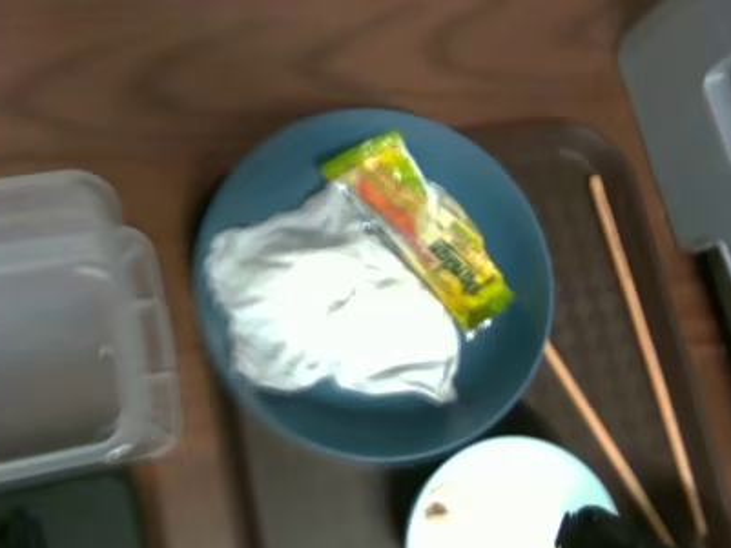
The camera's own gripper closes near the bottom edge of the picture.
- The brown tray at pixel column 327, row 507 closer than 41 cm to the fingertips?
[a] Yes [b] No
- [a]
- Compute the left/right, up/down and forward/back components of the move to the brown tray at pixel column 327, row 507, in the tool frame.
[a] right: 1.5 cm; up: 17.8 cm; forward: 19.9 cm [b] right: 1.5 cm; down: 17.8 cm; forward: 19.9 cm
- [b]
